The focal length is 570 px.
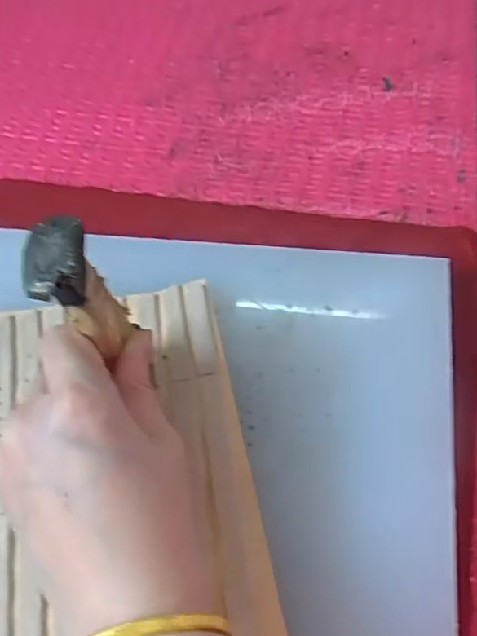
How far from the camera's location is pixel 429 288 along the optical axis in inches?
11.47

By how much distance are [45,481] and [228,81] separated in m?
0.356

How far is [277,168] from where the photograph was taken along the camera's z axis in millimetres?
396

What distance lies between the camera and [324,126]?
1.348ft

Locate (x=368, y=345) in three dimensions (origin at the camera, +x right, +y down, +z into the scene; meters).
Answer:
(0.066, 0.015, 0.280)

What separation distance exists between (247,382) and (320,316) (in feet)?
0.168

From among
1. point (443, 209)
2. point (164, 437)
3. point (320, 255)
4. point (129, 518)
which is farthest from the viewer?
point (443, 209)

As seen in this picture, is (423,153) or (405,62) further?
(405,62)

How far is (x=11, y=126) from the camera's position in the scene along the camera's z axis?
0.438m

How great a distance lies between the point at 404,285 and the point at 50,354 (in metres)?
0.180

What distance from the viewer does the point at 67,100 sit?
1.470ft

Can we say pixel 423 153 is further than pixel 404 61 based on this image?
No

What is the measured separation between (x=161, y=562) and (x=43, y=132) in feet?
1.168

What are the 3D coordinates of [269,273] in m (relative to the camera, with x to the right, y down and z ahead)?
(0.017, -0.023, 0.304)

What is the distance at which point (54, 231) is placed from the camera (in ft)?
0.613

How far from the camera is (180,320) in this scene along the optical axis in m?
0.291

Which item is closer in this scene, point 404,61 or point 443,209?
point 443,209

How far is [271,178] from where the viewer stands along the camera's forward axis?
0.391 meters

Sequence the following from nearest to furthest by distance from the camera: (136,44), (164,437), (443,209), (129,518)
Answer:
(129,518) → (164,437) → (443,209) → (136,44)

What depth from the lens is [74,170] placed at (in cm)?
41.3

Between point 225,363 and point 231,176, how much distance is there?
0.543ft

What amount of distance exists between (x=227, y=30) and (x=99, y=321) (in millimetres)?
352

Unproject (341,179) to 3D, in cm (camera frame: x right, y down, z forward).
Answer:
(6.9, -9.1, 38.4)
